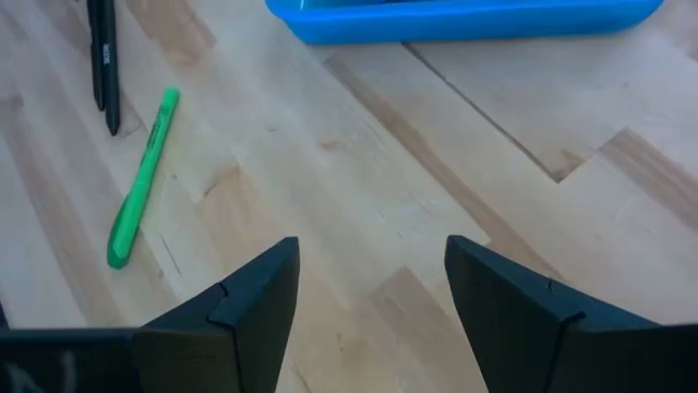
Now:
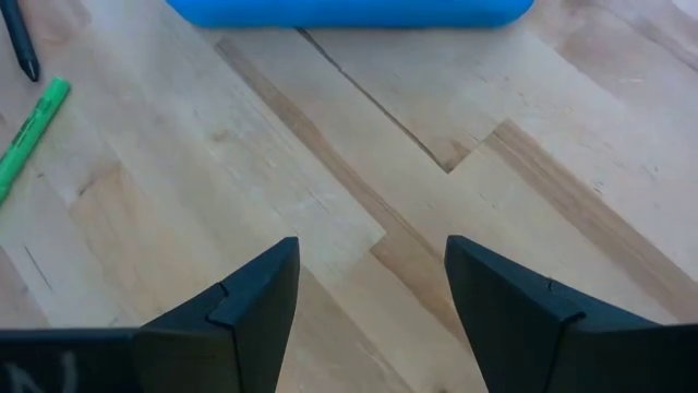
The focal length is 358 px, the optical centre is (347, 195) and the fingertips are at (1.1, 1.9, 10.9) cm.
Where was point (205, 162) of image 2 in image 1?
[315, 168]
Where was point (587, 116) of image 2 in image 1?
out of view
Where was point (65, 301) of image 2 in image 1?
[192, 285]
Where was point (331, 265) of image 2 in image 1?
[433, 268]
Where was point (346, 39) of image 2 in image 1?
[451, 51]
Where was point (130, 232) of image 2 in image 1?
[247, 229]
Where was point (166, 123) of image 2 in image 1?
[279, 132]
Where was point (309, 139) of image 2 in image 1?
[414, 147]
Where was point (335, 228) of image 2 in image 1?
[438, 233]
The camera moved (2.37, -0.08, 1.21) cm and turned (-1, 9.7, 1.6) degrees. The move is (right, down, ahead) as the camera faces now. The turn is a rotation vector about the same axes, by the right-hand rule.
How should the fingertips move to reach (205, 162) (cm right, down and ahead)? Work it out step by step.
Same point in image 1: (315, 168)
Lens distortion: small
With the camera's turn undone = (315, 168) rotated by (1, -9.7, -1.6) degrees = (251, 163)
Shift in x = 251 - 205 = 46 px
Pixels from centre = 251 - 347 = -96 px
Depth = (focal length · move right - pixels from centre · move ahead) / shift = (358 · 2.37 - (-96) · 1.21) / 46 = (848.46 - (-116.16)) / 46 = 964.62 / 46 = 21.0 cm
Right of the camera = (x - centre x) · depth / focal length = (205 - 347) · 21.0 / 358 = -8.3 cm
Down from the camera = (y - centre y) · depth / focal length = (162 - 195) · 21.0 / 358 = -1.9 cm
From the fingertips = (right, down, depth) - fingertips = (-8.3, -1.9, 21.0) - (1.1, 1.9, 10.9) = (-9.4, -3.8, 10.1) cm
Between the fingers? no
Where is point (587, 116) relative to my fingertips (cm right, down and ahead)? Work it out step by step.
Same point in image 1: out of view, so can't triangulate
Depth ≈ 18.0 cm
Right of the camera = (x - centre x) · depth / focal length = (587 - 347) · 18.0 / 358 = 12.1 cm
Down from the camera = (y - centre y) · depth / focal length = (116 - 195) · 18.0 / 358 = -4.0 cm
From the fingertips = (right, down, depth) - fingertips = (12.1, -4.0, 18.0) - (1.1, 1.9, 10.9) = (11.0, -5.9, 7.1) cm
Between the fingers? no
